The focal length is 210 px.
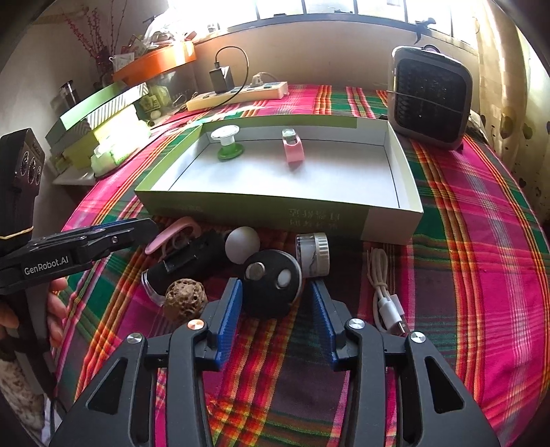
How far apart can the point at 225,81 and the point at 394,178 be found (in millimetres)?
442

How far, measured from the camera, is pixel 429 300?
10.7 cm

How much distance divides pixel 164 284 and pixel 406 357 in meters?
0.141

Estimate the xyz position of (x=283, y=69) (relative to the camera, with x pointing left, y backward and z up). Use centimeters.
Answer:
(-3.0, -48.7, 46.9)

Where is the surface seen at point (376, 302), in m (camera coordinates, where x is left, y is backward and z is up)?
(-0.062, -0.111, -0.043)

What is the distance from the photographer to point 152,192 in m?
0.164

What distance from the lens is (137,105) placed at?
484mm

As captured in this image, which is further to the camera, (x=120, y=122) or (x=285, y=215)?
(x=120, y=122)

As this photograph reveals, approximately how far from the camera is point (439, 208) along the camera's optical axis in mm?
150

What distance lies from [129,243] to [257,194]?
0.327 feet

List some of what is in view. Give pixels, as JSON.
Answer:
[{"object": "bright window", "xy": [343, 10]}]

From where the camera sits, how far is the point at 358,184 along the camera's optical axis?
0.181 meters

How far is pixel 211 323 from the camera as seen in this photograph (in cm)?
7.8

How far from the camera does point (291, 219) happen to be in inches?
5.74

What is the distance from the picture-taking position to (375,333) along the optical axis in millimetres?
68

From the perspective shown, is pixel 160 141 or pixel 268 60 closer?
pixel 160 141

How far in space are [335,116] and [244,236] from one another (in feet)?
0.574

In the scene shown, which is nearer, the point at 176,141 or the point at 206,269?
the point at 206,269
